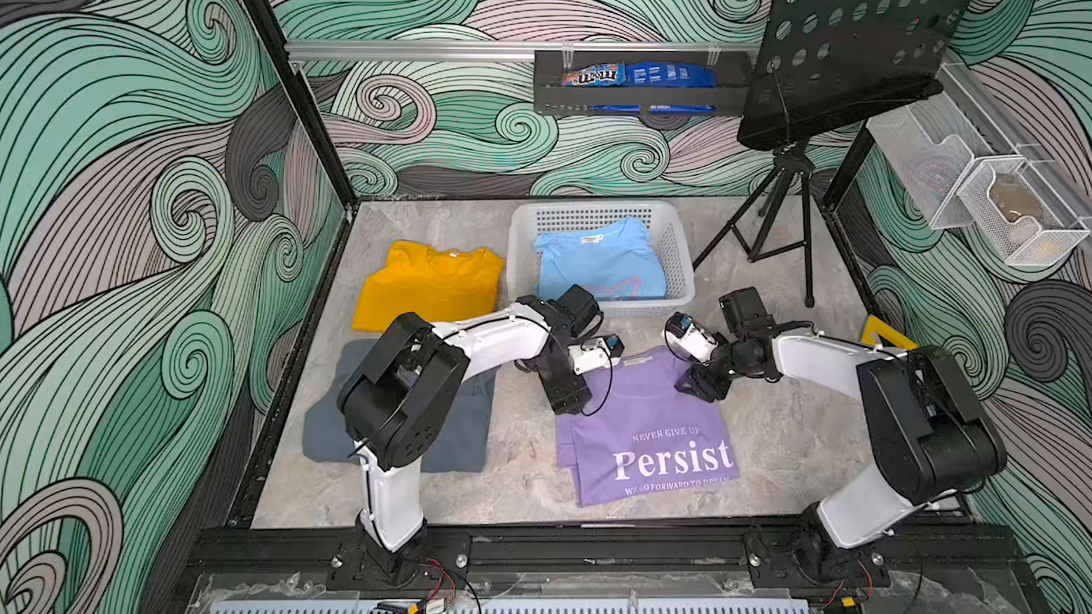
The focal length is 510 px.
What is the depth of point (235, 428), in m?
0.860
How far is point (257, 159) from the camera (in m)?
0.925
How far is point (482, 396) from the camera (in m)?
0.889
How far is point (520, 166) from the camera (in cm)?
121.2
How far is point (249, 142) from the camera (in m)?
0.897
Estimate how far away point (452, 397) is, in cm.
52.3
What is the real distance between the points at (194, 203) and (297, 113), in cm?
35.6
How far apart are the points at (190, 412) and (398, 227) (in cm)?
54.5
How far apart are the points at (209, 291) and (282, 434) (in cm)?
27.4
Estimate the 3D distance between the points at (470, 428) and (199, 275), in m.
0.481
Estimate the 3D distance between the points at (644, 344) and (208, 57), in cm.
87.9
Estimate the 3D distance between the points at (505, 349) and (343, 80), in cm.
74.3
